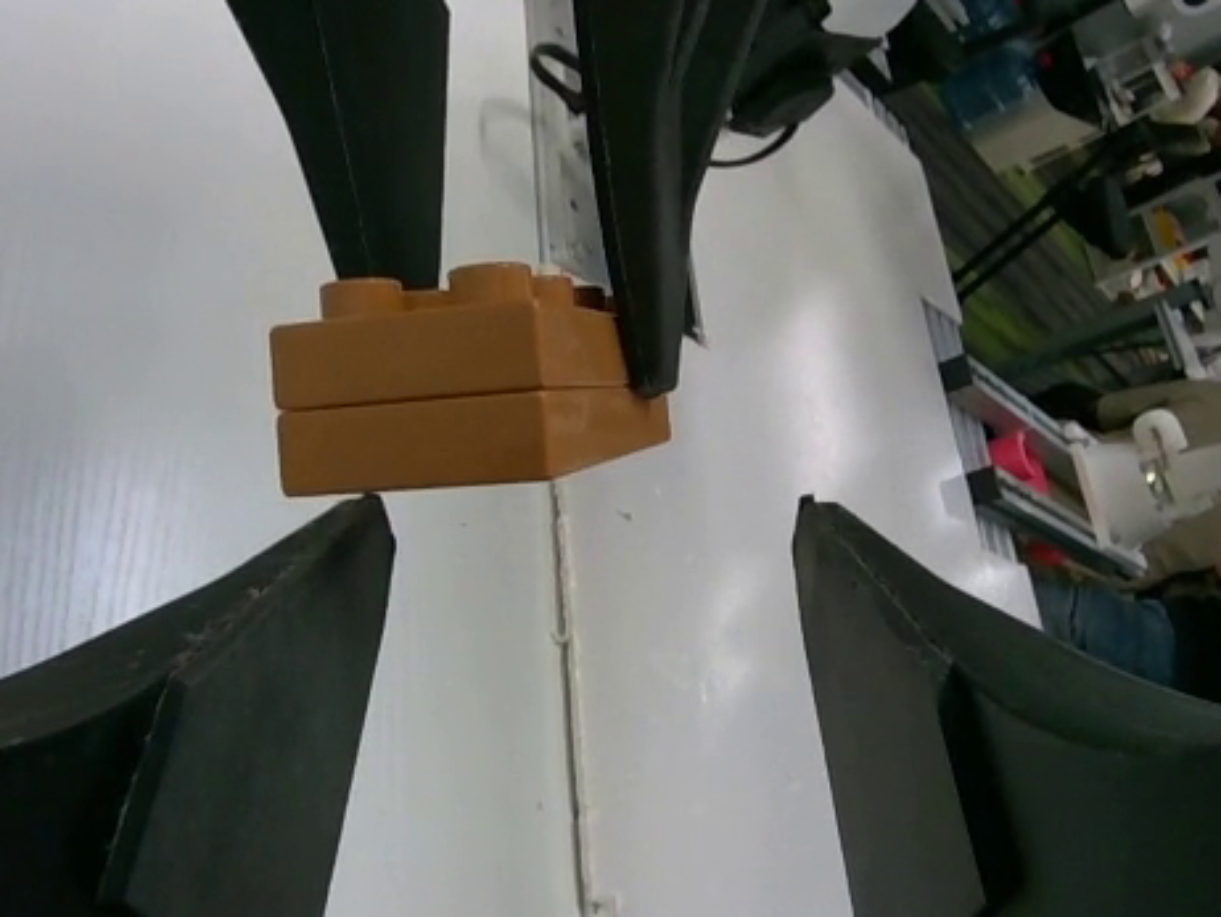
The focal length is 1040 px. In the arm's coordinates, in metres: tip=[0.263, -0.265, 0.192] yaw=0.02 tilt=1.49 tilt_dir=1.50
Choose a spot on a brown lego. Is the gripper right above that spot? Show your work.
Brown lego: at (484, 381)
Going straight down, the gripper lands at: (47, 761)
Offset right in the image ≈ -0.038 m, after correcting for the viewing angle (in raw pixels, the point is right of the landing spot)
Offset up in the image ≈ -0.004 m
Image right, in the arm's axes = (cos(yaw), sin(yaw)) = (cos(0.02), sin(0.02)) = (1.000, 0.020)
Image up, in the arm's axes = (-sin(yaw), cos(yaw)) = (-0.020, 1.000)
Move = offset right · image right + offset up · image up = -0.038 · (1.000, 0.020) + (-0.004) · (-0.020, 1.000) = (-0.038, -0.005) m
New position = tip + move = (0.263, -0.265) + (-0.038, -0.005) = (0.225, -0.270) m
Distance to move = √((-0.038)² + (-0.005)²) = 0.038 m
Lined up (within 0.02 m)? 0.038 ≥ 0.02, so no
